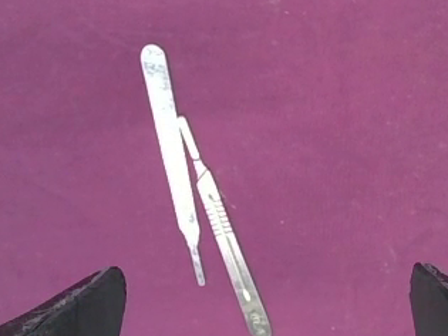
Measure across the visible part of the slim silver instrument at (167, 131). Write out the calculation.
Actual size ≈ 12.3 cm
Edge pixels: (150, 44), (198, 283)
Apparent size = √((198 − 150)² + (283 − 44)²) = 244 px
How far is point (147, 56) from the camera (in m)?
0.25
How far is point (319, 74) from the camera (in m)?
0.26
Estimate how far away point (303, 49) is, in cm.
25.7
